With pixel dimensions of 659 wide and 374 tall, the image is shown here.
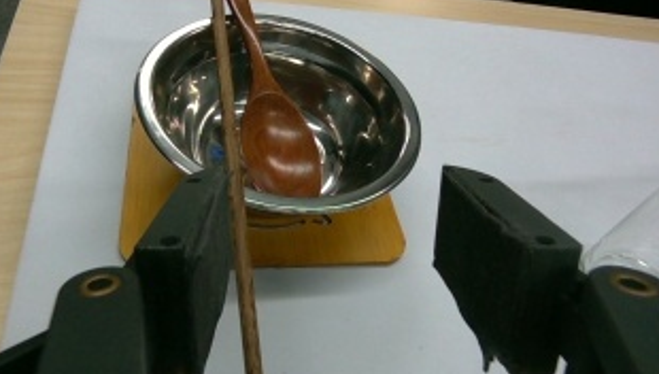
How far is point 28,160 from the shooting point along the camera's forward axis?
23.9cm

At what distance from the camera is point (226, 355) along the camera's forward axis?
0.617 ft

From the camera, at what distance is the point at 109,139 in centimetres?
23.8

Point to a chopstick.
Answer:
(228, 126)

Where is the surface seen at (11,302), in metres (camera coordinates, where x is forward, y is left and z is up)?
(0.177, 0.128, -0.047)

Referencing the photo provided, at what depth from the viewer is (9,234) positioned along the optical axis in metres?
0.211

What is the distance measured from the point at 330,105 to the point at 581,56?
11.87 inches

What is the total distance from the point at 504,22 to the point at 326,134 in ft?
1.089

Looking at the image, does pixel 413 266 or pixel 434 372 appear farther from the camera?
pixel 413 266

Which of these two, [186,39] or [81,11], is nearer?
[186,39]

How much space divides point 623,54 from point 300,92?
37.1 centimetres

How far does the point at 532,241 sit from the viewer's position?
0.075 meters

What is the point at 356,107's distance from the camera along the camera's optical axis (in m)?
0.259

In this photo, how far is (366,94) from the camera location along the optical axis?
25.6cm

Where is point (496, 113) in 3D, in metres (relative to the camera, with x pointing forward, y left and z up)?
(0.347, -0.122, 0.054)

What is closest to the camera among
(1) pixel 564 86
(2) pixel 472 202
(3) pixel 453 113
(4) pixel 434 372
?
(2) pixel 472 202

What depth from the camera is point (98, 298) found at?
0.062 meters

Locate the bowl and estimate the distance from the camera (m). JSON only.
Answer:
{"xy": [358, 105], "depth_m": 0.258}

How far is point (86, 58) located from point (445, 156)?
23.4cm
